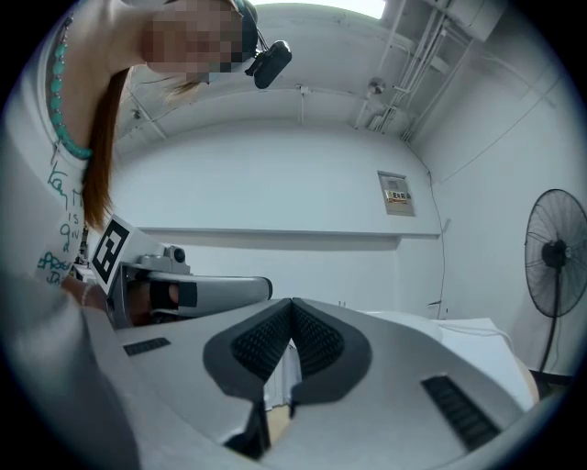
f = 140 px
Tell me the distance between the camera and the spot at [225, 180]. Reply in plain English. Its depth is about 1.33 meters.
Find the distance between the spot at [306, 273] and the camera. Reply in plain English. It's roughly 1.26 meters from the lens.
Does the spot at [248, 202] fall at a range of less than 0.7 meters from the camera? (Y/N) N
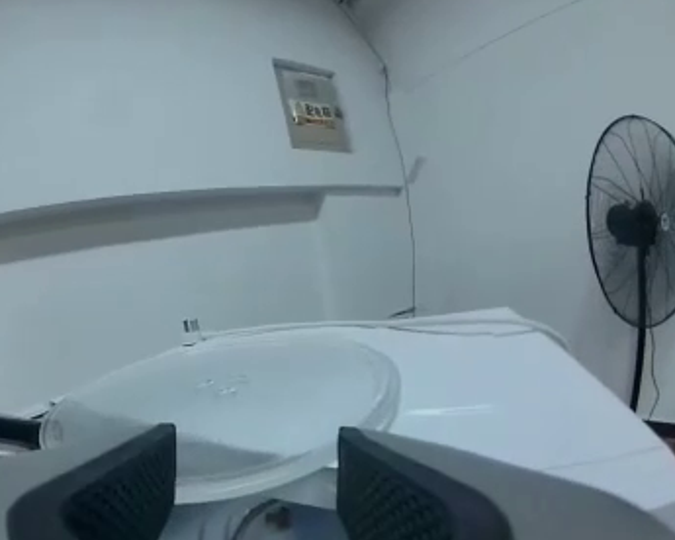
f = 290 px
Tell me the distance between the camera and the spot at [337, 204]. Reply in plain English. Its depth is about 1.64 meters.
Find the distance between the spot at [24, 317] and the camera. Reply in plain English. It's roughly 0.70 meters from the lens.
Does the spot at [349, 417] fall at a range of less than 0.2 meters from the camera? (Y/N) Y
